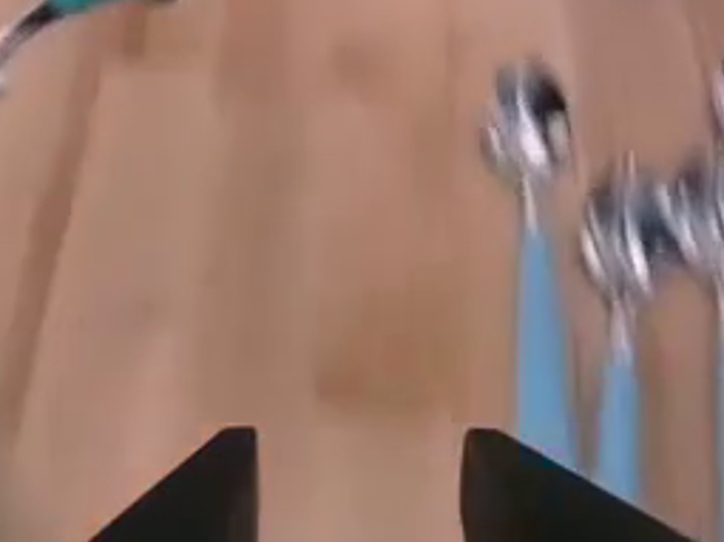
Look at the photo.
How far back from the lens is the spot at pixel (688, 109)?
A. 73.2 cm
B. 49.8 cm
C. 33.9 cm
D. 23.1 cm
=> C. 33.9 cm
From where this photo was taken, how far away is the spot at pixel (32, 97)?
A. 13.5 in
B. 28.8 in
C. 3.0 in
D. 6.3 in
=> A. 13.5 in
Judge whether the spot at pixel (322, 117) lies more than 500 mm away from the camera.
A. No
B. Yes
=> A. No
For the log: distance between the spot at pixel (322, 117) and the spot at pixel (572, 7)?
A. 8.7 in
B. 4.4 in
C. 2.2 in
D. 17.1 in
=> B. 4.4 in
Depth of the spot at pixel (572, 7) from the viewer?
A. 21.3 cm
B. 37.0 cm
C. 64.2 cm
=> B. 37.0 cm
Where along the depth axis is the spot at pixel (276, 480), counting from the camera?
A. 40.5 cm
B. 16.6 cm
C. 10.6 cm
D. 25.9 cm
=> D. 25.9 cm
